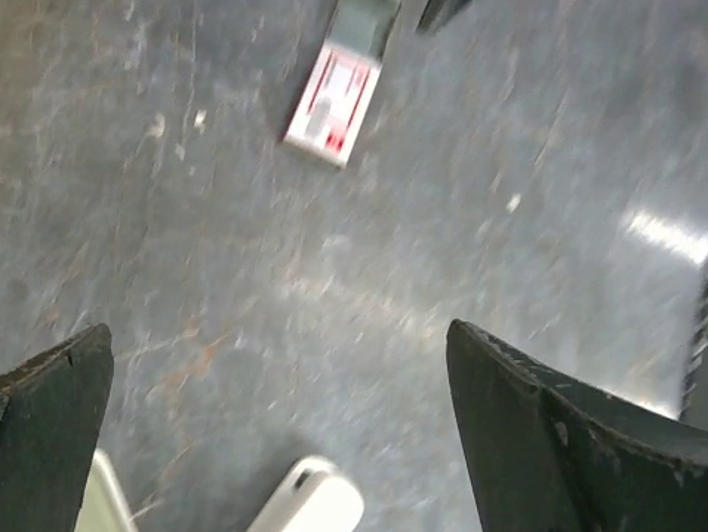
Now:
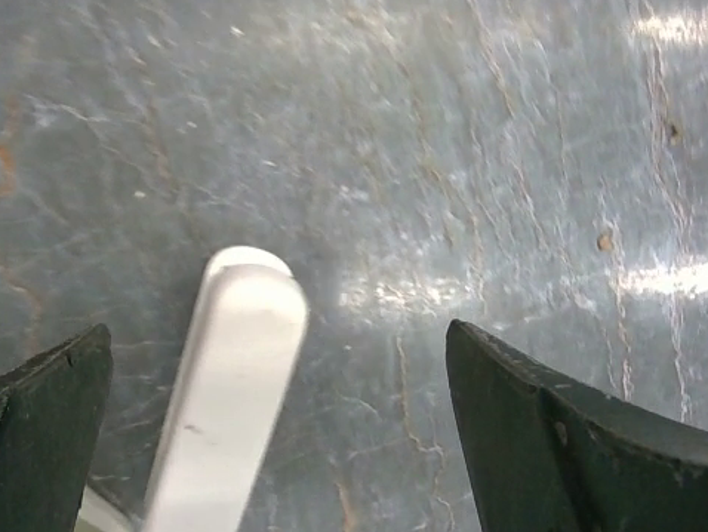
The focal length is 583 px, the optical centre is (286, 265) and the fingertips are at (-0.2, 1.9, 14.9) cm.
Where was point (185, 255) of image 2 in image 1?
[283, 451]
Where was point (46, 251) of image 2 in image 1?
[206, 416]
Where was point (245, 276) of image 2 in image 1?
[328, 480]
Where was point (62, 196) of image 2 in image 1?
[230, 388]
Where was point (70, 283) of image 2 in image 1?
[211, 441]
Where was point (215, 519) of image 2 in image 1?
out of view
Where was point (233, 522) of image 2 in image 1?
out of view
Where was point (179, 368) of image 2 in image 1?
[252, 525]
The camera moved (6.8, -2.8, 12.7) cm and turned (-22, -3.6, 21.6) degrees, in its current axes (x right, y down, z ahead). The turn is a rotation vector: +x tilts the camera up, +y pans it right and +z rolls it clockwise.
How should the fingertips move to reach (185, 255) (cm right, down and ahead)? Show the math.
In image 1: (283, 451)
Lens distortion: small
Without the rotation = (283, 451) rotated by (22, 3.6, -21.6) degrees = (344, 208)
Parallax in x = 344 - 185 = 159 px
Pixels from centre = 344 - 286 = 58 px
Depth = (focal length * move right - pixels from centre * move ahead) / parallax = (583 * 6.8 - 58 * 12.7) / 159 = (3964.4 - 736.6) / 159 = 3227.8 / 159 = 20.3 cm
Right of the camera = (x - centre x) * depth / focal length = (185 - 286) * 20.3 / 583 = -3.5 cm
Down from the camera = (y - centre y) * depth / focal length = (255 - 265) * 20.3 / 583 = -0.3 cm
Offset = (right, down, depth) - fingertips = (-3.5, -0.3, 20.3) - (-0.2, 1.9, 14.9) = (-3.3, -2.2, 5.4) cm
If I closed now, would that point be between the fingertips? no
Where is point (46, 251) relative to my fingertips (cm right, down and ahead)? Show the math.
In image 1: (206, 416)
Lens distortion: small
Without the rotation = (206, 416) rotated by (22, 3.6, -21.6) degrees = (262, 205)
Parallax in x = 262 - 46 = 216 px
Pixels from centre = 262 - 286 = -24 px
Depth = (focal length * move right - pixels from centre * move ahead) / parallax = (583 * 6.8 - (-24) * 12.7) / 216 = (3964.4 - (-304.8)) / 216 = 4269.2 / 216 = 19.8 cm
Right of the camera = (x - centre x) * depth / focal length = (46 - 286) * 19.8 / 583 = -8.2 cm
Down from the camera = (y - centre y) * depth / focal length = (251 - 265) * 19.8 / 583 = -0.5 cm
Offset = (right, down, depth) - fingertips = (-8.2, -0.5, 19.8) - (-0.2, 1.9, 14.9) = (-8.0, -2.4, 4.9) cm
If I closed now, would that point be between the fingertips? no
